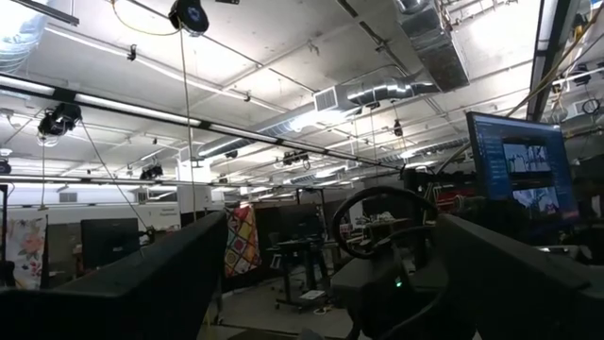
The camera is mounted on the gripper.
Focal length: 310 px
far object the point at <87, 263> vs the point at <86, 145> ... The point at <86, 145>
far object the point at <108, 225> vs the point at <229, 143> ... The point at <229, 143>
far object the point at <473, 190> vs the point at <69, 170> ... The point at <69, 170>
